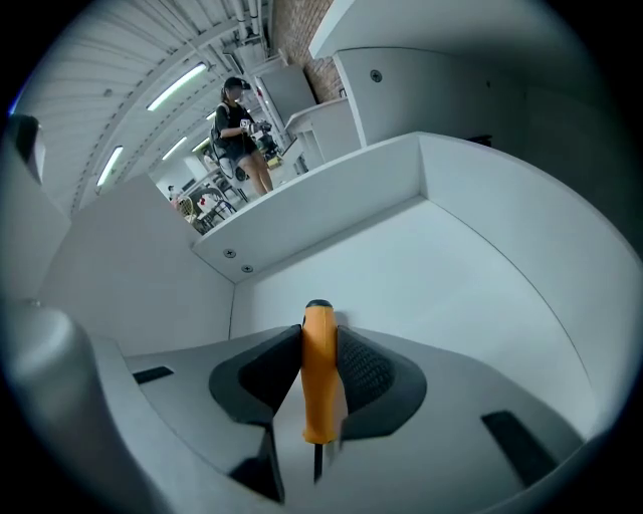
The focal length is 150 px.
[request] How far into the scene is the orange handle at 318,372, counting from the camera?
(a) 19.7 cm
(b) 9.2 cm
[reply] (b)
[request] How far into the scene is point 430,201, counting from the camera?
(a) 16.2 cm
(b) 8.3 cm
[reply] (a)
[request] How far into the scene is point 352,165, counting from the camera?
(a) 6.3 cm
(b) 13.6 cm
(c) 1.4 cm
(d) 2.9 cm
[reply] (b)
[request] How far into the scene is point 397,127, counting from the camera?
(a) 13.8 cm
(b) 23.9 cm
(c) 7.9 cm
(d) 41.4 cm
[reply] (a)
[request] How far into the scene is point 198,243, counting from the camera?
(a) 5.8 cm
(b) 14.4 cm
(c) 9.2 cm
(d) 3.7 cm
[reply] (b)
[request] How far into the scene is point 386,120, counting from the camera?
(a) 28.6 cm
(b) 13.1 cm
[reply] (b)
